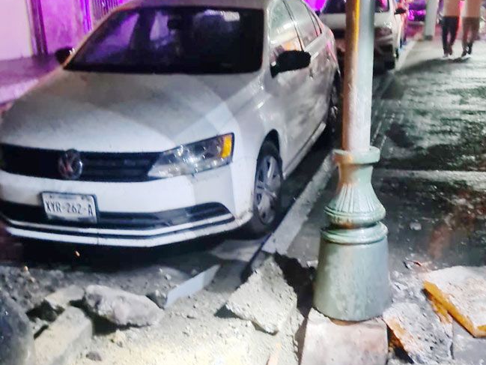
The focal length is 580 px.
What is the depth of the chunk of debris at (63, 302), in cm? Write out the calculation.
Endpoints: (39, 316), (80, 286)
Physical size ~ 32.5 cm
Apparent size = sqrt((80 - 39)**2 + (316 - 286)**2) = 51 px
Distance = focal length * physical size / apparent size = 580 * 32.5 / 51 = 369.6 cm
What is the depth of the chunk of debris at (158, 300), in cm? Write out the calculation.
Endpoints: (146, 294), (166, 294)
Physical size ~ 14.1 cm
Apparent size = 166 - 146 = 20 px
Distance = focal length * physical size / apparent size = 580 * 14.1 / 20 = 408.9 cm
